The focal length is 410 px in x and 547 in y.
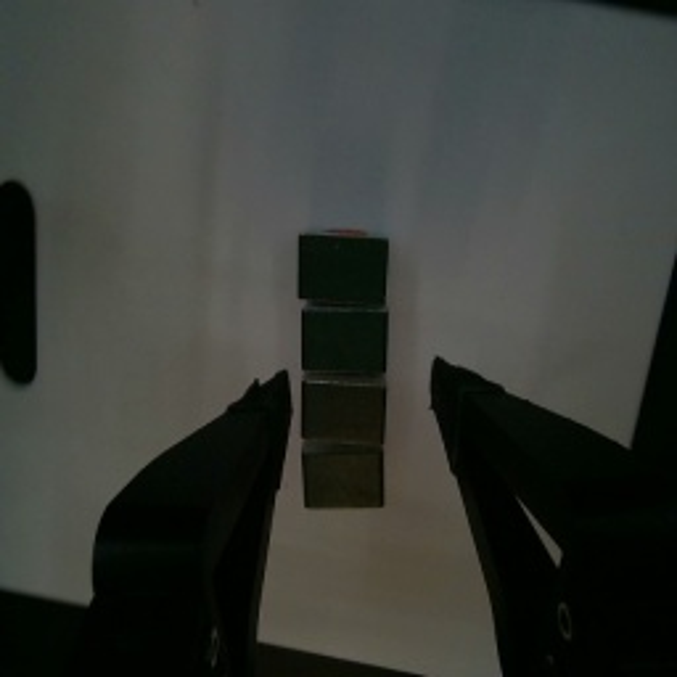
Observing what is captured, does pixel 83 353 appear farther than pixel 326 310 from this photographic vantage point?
Yes

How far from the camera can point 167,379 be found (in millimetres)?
221

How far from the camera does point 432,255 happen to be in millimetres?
203

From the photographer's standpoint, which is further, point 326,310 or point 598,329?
point 598,329

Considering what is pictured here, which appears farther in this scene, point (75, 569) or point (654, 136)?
point (75, 569)

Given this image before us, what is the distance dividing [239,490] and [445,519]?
16.0 centimetres

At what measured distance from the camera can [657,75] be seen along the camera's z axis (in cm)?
18.6

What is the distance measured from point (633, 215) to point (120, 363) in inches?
10.43

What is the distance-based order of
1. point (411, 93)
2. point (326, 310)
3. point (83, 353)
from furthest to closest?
point (83, 353), point (411, 93), point (326, 310)

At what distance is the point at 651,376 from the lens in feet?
0.670

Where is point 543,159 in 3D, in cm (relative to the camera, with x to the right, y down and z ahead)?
(9.5, -6.3, 19.4)

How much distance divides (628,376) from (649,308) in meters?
0.027

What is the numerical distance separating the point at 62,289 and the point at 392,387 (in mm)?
178

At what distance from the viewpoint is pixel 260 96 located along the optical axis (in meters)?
0.198

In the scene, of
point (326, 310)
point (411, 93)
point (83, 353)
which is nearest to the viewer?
point (326, 310)

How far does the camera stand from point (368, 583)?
22.9cm

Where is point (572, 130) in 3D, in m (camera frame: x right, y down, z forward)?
(0.108, -0.073, 0.191)

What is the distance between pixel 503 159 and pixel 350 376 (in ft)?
0.352

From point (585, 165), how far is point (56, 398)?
287mm

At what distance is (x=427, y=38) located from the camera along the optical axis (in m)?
0.189

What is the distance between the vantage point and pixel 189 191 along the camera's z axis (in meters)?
0.206

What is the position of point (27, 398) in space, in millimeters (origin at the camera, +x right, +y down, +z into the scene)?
(-173, 24, 226)

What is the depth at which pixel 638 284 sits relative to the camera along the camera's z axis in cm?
19.9
